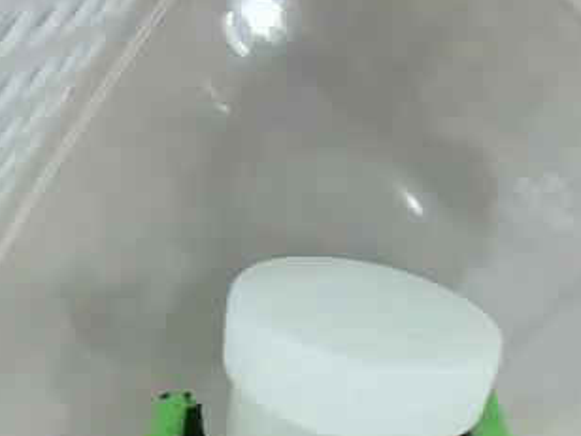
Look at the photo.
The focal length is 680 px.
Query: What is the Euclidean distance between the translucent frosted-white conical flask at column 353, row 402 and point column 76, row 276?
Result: 79 mm
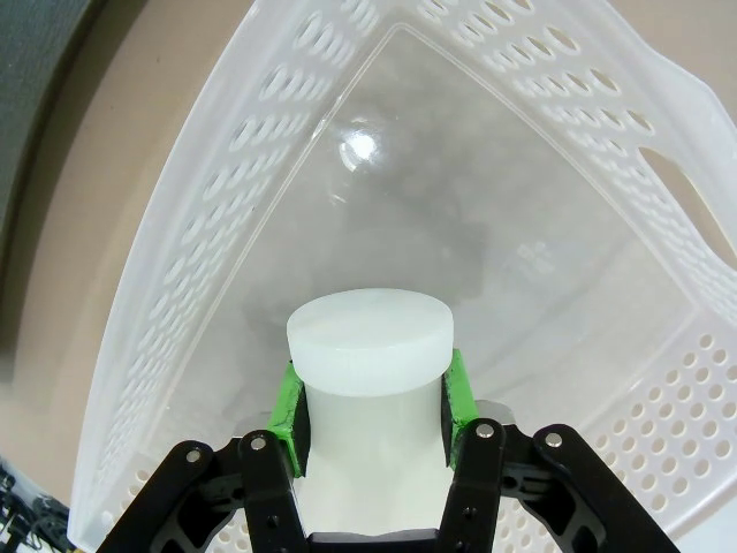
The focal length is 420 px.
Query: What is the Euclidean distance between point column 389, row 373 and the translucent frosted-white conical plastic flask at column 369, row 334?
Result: 13 mm
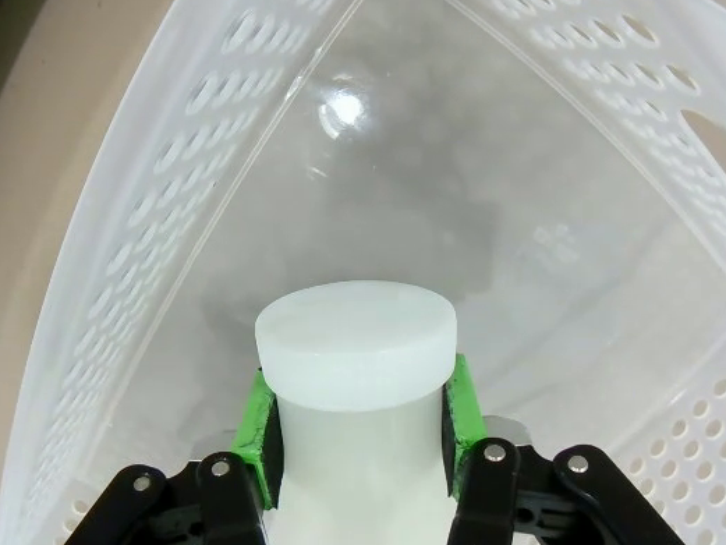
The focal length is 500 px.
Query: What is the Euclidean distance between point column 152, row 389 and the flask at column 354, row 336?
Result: 106 mm
